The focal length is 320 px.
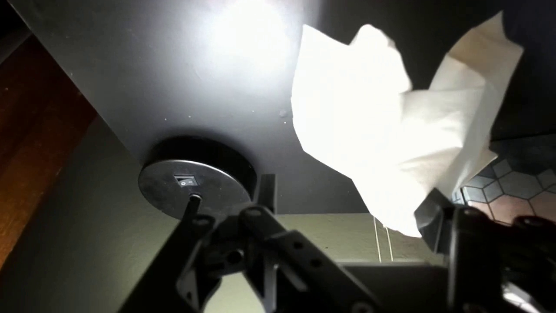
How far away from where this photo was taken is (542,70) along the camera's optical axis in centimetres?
22.2

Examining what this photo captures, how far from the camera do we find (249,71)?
0.246 m

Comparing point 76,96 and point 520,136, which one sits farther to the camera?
point 76,96

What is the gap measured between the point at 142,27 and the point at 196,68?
45mm

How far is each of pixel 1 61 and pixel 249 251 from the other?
0.401 m

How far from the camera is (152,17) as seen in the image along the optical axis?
222 mm

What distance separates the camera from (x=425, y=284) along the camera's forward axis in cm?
8.8

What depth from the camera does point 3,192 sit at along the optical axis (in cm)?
33.6

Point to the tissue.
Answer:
(369, 113)

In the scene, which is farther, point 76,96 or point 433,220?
point 76,96

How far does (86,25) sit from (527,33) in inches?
11.84

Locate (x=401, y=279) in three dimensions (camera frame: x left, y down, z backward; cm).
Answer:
(-3.4, 3.4, -9.0)

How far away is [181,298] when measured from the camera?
0.265 feet

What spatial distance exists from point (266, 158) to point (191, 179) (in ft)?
0.251

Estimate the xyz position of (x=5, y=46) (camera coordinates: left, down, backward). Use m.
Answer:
(0.319, -0.130, -0.372)

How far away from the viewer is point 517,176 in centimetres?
24.1

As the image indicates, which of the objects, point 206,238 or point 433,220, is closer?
point 206,238

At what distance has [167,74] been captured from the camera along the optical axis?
0.843 ft
